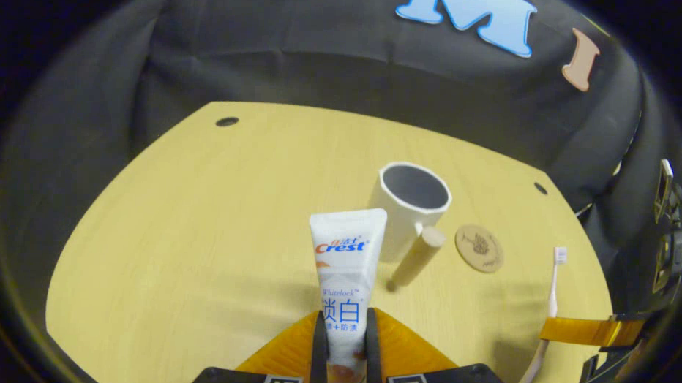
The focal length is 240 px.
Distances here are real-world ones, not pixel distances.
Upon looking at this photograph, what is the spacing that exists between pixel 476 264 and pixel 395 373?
10.54 inches

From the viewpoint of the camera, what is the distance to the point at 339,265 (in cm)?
10.5

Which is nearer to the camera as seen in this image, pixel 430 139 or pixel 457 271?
pixel 457 271

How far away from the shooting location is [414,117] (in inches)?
23.90

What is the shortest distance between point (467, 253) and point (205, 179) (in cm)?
40.6

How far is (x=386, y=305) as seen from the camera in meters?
0.217

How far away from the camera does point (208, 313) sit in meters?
0.175

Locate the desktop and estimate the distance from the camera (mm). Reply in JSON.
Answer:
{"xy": [185, 241], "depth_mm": 234}

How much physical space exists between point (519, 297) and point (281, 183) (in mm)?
404

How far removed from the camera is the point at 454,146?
52.6 centimetres

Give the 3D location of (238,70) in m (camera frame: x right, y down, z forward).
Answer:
(-0.298, -0.414, 0.555)

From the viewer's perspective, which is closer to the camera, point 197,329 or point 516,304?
point 197,329

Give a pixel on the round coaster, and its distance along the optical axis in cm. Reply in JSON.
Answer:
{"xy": [478, 248], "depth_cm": 29.1}

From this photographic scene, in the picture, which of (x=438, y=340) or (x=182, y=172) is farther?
(x=182, y=172)

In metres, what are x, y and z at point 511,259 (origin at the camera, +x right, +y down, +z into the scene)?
(0.271, 0.113, 0.284)

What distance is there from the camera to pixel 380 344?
8.9 cm

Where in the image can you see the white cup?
[410,205]

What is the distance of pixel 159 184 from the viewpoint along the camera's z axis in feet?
0.978

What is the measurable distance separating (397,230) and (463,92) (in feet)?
1.779

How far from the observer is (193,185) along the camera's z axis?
30.7 centimetres

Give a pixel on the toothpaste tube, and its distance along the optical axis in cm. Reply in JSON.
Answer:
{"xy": [346, 270], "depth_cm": 10.4}
